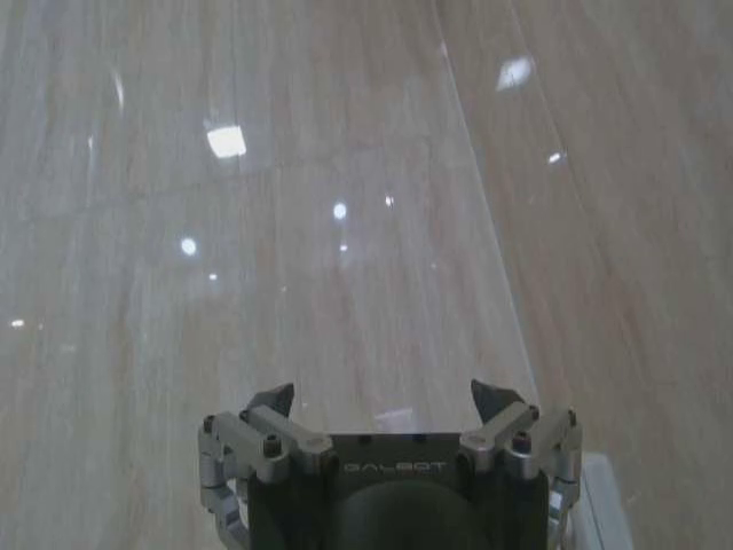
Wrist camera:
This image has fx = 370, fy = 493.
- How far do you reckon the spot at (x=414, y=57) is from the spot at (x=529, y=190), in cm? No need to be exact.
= 40
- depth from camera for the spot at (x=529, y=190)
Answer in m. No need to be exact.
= 0.50
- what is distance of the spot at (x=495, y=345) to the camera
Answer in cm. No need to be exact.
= 57
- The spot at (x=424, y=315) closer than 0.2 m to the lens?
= no
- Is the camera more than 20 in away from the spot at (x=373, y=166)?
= yes
